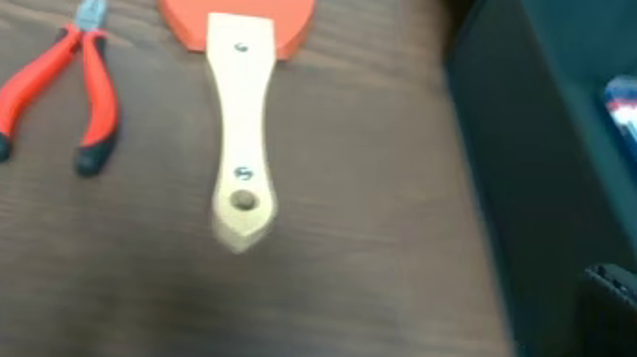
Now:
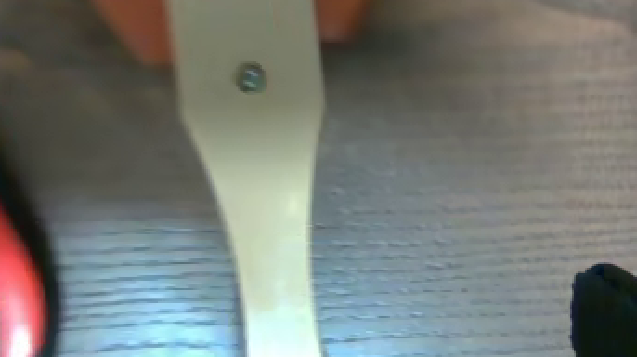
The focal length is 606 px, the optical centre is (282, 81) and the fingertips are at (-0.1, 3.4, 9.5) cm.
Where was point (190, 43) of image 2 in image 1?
[216, 32]
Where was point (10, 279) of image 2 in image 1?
[102, 102]
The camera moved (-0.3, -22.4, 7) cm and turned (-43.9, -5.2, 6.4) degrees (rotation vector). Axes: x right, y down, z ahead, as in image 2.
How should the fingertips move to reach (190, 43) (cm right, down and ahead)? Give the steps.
Match in image 1: (216, 32)
Lens distortion: small
Corrected for the turn = (216, 32) rotated by (43.9, 5.2, -6.4) degrees = (212, -589)
Disparity in y = -589 - 43 = -632 px
Pixels from centre = -589 - 81 = -670 px
Depth = (focal length * move down - pixels from centre * move ahead) / disparity = (606 * (-22.4) - (-670) * 7) / (-632) = (-13574.4 - (-4690)) / (-632) = -8884.4 / (-632) = 14.1 cm
Right of the camera = (x - centre x) * depth / focal length = (190 - 282) * 14.1 / 606 = -2.1 cm
Down from the camera = (y - centre y) * depth / focal length = (43 - 81) * 14.1 / 606 = -0.9 cm
From the fingertips = (right, down, depth) - fingertips = (-2.1, -0.9, 14.1) - (-0.1, 3.4, 9.5) = (-2.0, -4.3, 4.6) cm
Would the fingertips close on that exact spot? no
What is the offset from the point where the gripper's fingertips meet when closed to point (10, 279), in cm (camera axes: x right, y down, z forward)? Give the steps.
Match in image 1: (102, 102)
Lens distortion: small
Corrected for the turn = (102, 102) rotated by (43.9, 5.2, -6.4) degrees = (88, -426)
Disparity in y = -426 - 279 = -705 px
Pixels from centre = -426 - 81 = -507 px
Depth = (focal length * move down - pixels from centre * move ahead) / disparity = (606 * (-22.4) - (-507) * 7) / (-705) = (-13574.4 - (-3549)) / (-705) = -10025.4 / (-705) = 14.2 cm
Right of the camera = (x - centre x) * depth / focal length = (10 - 282) * 14.2 / 606 = -6.4 cm
Down from the camera = (y - centre y) * depth / focal length = (279 - 81) * 14.2 / 606 = 4.6 cm
From the fingertips = (right, down, depth) - fingertips = (-6.4, 4.6, 14.2) - (-0.1, 3.4, 9.5) = (-6.3, 1.2, 4.7) cm
Would the fingertips close on that exact spot? no
